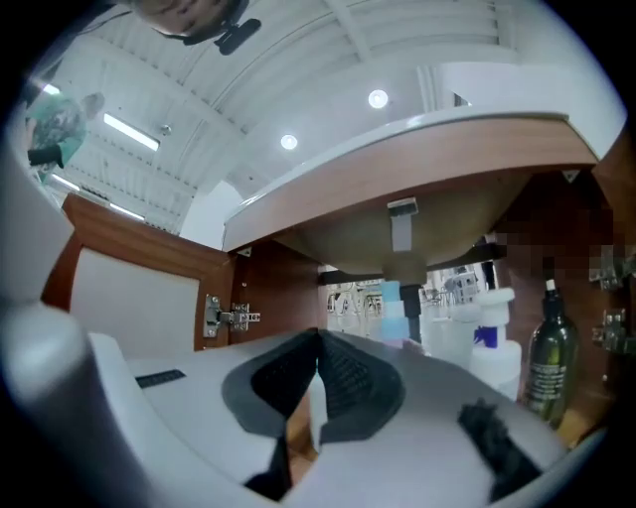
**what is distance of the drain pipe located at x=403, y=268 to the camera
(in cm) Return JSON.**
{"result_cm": 21.7}

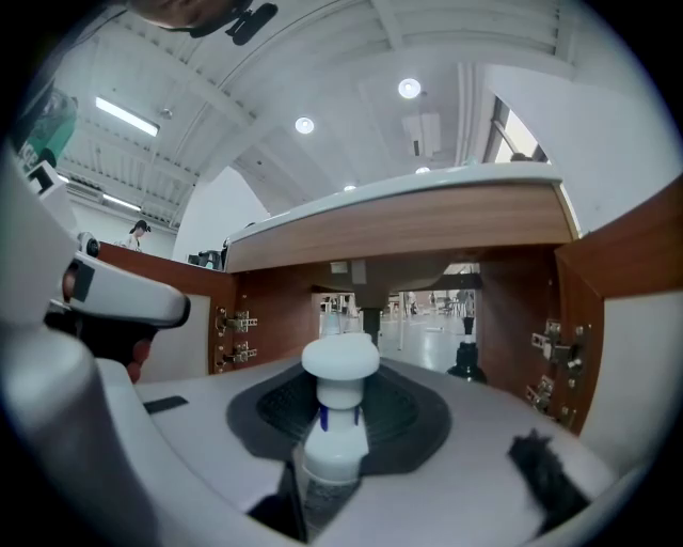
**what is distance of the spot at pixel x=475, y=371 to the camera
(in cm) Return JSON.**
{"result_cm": 13.9}

